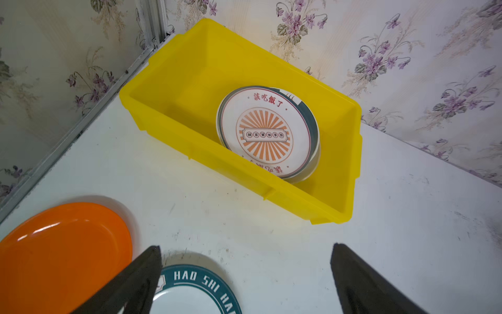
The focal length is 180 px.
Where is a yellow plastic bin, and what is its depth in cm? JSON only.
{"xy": [208, 62], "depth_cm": 41.8}
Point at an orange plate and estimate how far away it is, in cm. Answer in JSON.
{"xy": [68, 249], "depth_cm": 22.4}
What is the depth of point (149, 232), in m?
0.264
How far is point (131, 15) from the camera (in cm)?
39.0
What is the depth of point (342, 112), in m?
0.380
